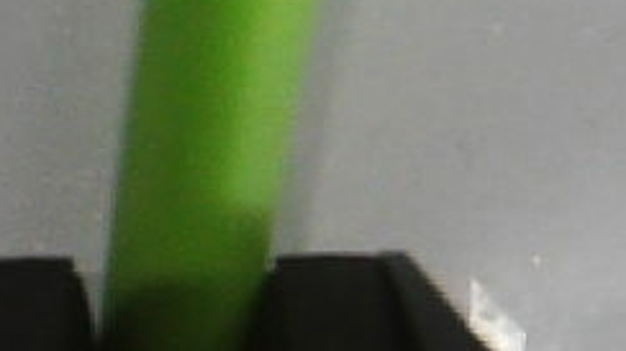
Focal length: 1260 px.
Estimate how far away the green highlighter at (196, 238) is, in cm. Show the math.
Physical size ~ 1.4 cm
Opposite edges: (111, 227), (273, 249)
Apparent size = sqrt((273 - 111)**2 + (249 - 227)**2) = 163 px
Distance from the camera = focal length * physical size / apparent size = 1260 * 1.4 / 163 = 10.8 cm
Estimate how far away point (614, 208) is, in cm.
12.4
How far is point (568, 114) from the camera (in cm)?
12.2
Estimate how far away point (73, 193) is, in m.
0.125
